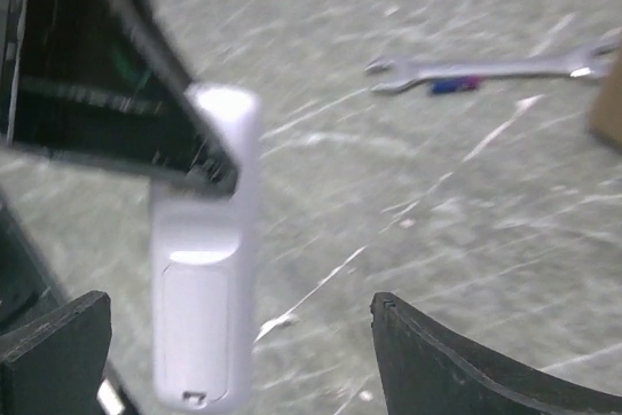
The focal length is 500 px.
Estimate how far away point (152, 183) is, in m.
0.198
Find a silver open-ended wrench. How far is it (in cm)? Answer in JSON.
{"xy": [577, 63], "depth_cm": 44.6}
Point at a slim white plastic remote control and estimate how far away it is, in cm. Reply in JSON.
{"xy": [203, 228], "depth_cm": 19.8}
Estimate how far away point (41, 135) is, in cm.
17.3
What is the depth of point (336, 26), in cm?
52.8
